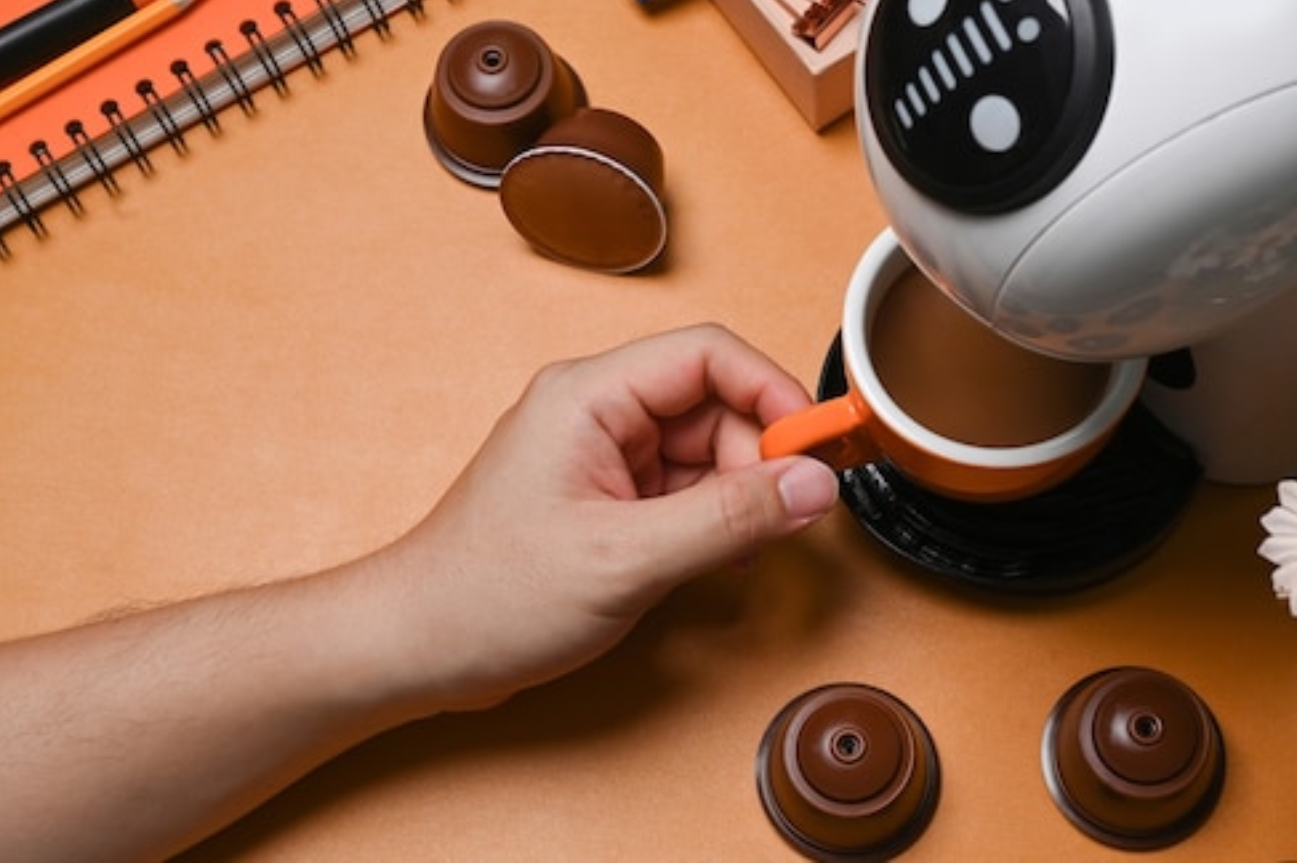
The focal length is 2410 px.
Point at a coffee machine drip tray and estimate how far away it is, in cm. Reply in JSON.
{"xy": [1034, 523], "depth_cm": 70.9}
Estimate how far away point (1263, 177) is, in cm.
54.9
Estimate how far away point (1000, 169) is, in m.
0.554
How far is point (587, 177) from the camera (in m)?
0.732
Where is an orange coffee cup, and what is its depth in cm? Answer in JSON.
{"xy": [952, 395], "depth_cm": 68.3}
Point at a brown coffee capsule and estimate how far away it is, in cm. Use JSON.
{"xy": [1133, 757], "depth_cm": 66.6}
